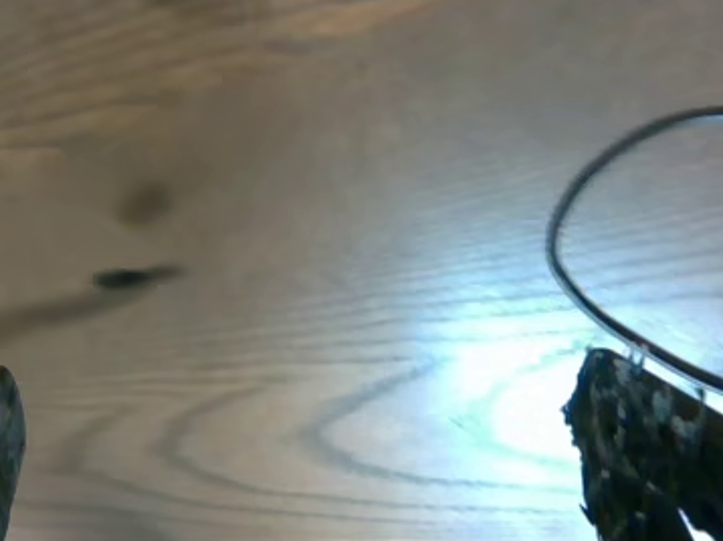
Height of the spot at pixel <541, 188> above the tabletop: 0.0 cm
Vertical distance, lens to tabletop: 33.6 cm
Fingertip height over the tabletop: 25.8 cm
